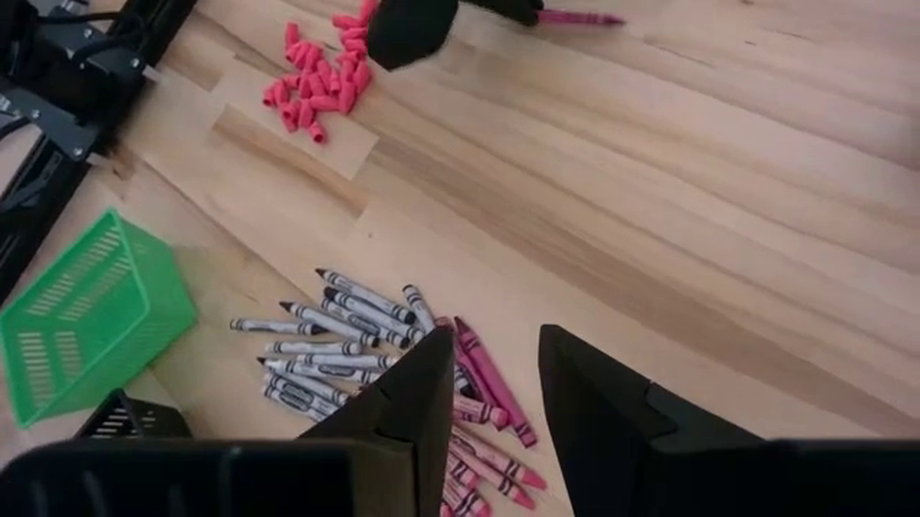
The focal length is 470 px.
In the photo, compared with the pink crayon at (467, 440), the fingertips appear higher.
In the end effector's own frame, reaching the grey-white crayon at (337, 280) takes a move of 10.0 centimetres left, 7.9 centimetres down and 22.3 centimetres forward.
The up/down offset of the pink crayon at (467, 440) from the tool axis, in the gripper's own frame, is 14.5 centimetres down.
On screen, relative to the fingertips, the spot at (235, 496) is lower.
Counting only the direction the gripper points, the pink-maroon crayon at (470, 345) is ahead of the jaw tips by 16.6 centimetres.
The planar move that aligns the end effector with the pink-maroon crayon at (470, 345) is 0.2 centimetres left and 9.9 centimetres down.
